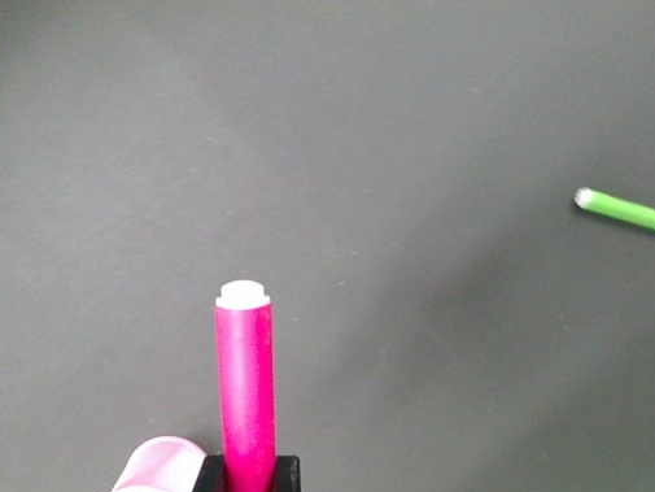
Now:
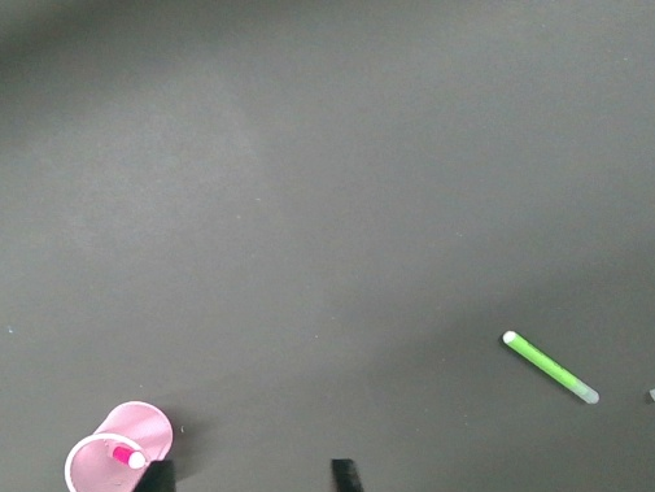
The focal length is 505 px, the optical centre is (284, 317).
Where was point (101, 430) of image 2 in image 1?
[120, 485]
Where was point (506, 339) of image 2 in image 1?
[582, 202]
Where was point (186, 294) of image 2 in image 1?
[165, 287]
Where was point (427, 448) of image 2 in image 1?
[528, 374]
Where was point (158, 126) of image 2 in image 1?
[58, 90]
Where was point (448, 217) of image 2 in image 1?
[456, 72]
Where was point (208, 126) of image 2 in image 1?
[117, 67]
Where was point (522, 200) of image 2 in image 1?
[543, 15]
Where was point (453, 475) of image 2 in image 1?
[571, 397]
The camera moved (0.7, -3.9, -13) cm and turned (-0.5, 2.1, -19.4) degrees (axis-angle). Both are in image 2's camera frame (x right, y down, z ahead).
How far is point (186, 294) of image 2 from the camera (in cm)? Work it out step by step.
Same point in image 1: (165, 287)
Lens distortion: small
With the camera's turn undone = (165, 287) rotated by (0.5, -2.1, 19.4) degrees = (163, 241)
Shift in y = 241 - 294 = -53 px
Pixels from centre = 241 - 317 = -76 px
Depth = (focal length · move down - pixels from centre · move ahead) / shift = (505 · (-3.9) - (-76) · (-13)) / (-53) = (-1969.5 - 988) / (-53) = -2957.5 / (-53) = 55.8 cm
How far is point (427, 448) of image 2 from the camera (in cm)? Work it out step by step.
Same point in image 1: (528, 374)
Lens distortion: small
With the camera's turn undone = (528, 374) rotated by (0.5, -2.1, 19.4) degrees = (474, 442)
Shift in x = 474 - 427 = 47 px
Pixels from centre = 474 - 284 = 190 px
Depth = (focal length · move right - pixels from centre · move ahead) / shift = (505 · 0.7 - 190 · (-13)) / 47 = (353.5 - (-2470)) / 47 = 2823.5 / 47 = 60.1 cm
